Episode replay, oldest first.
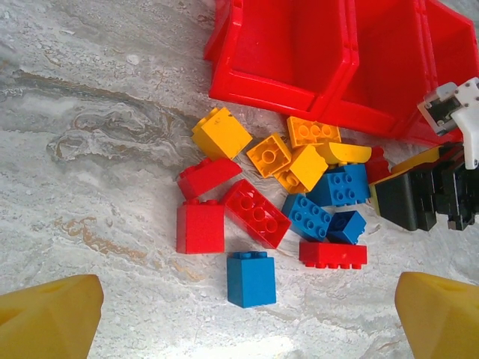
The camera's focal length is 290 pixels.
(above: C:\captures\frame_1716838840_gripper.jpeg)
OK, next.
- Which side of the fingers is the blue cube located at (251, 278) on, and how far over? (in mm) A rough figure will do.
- right: 4 millimeters
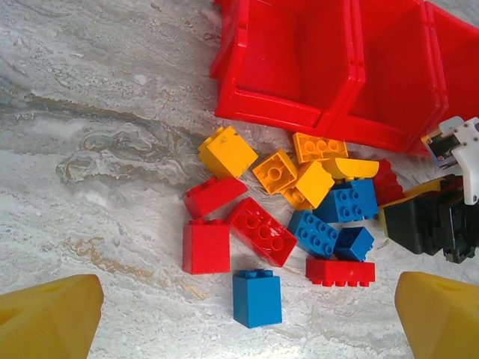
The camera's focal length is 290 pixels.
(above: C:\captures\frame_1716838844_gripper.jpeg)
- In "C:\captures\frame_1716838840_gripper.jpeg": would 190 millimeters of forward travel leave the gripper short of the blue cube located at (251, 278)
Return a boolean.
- false
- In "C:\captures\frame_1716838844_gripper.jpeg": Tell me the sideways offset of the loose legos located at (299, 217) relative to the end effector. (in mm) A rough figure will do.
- right: 53 millimeters
